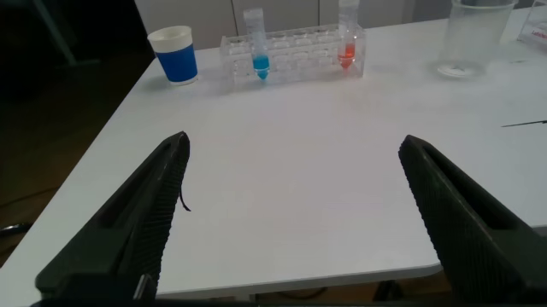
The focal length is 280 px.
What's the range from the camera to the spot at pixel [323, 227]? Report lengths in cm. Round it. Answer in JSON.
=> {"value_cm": 26}
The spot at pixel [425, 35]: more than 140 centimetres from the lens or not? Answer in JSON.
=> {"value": false}
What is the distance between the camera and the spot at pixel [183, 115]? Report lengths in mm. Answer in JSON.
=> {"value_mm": 441}
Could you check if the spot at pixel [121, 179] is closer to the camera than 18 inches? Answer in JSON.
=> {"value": true}
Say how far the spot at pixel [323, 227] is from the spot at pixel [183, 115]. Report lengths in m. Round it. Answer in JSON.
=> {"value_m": 0.29}
